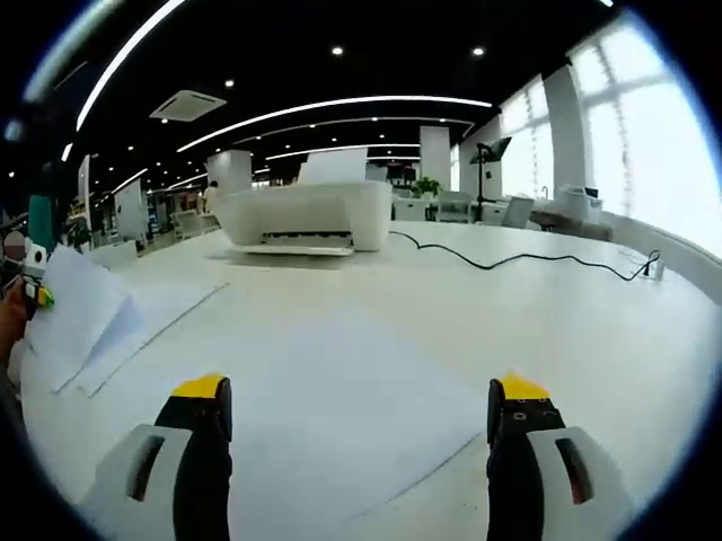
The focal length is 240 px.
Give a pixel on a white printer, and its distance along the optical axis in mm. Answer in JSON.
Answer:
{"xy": [305, 215], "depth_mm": 496}

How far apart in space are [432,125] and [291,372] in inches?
232.43

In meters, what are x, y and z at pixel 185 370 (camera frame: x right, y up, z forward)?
(-0.151, -0.083, 0.152)

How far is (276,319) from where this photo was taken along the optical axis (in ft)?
0.80

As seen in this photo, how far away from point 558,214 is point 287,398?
2372 mm

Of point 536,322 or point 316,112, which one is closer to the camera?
point 536,322

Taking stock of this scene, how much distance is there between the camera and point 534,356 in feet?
0.52

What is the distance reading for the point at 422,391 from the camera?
0.14 metres

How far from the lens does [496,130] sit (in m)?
3.32

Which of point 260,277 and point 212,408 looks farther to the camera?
point 260,277

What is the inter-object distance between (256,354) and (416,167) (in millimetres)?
5897

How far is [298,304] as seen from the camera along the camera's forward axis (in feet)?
0.91

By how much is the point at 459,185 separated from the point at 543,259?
572.6cm

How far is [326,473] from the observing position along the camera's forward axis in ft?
0.29

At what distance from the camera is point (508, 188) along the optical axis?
325.6 centimetres

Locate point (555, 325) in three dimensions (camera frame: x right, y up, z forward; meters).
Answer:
(0.220, -0.057, 0.195)

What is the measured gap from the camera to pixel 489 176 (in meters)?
2.05

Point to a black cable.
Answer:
(508, 260)

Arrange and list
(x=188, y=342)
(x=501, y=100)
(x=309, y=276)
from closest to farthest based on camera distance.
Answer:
(x=188, y=342) < (x=309, y=276) < (x=501, y=100)
